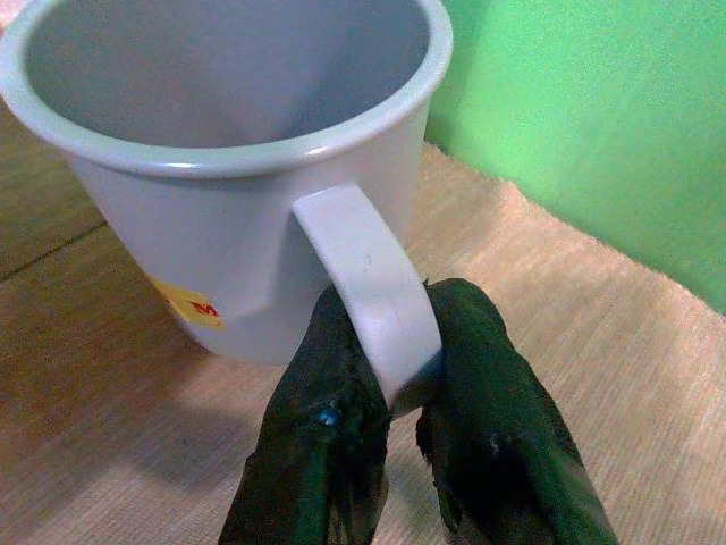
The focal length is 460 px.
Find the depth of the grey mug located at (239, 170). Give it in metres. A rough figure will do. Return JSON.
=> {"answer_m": 0.07}
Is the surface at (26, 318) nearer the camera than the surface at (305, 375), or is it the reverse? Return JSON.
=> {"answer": "surface at (305, 375)"}
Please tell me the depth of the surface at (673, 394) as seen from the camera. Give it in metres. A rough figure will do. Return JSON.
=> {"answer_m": 0.14}
